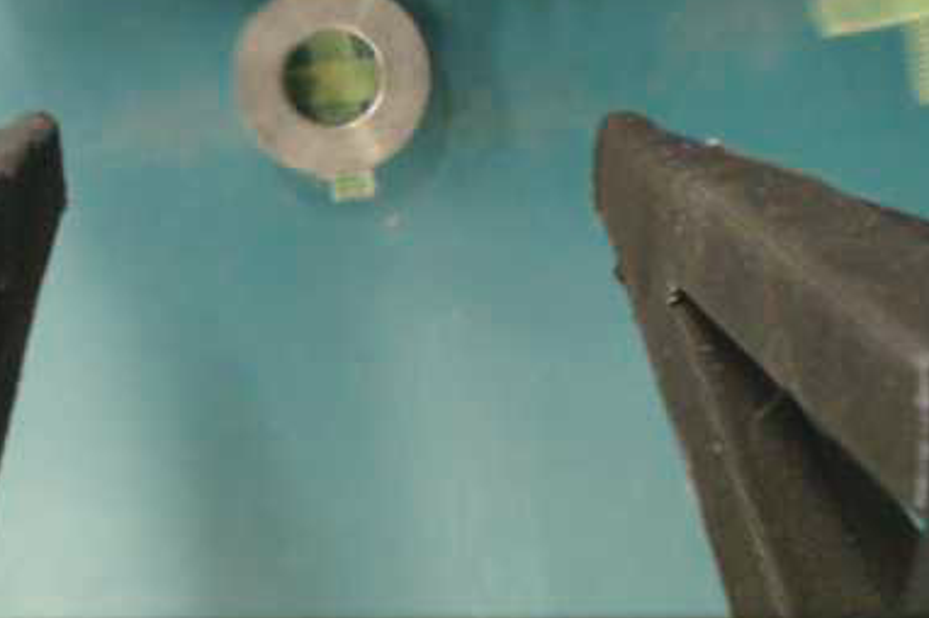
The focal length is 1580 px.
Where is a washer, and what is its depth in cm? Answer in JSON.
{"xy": [331, 71], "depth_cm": 19.0}
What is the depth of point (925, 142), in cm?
18.8
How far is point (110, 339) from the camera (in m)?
0.197
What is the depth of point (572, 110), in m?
0.191
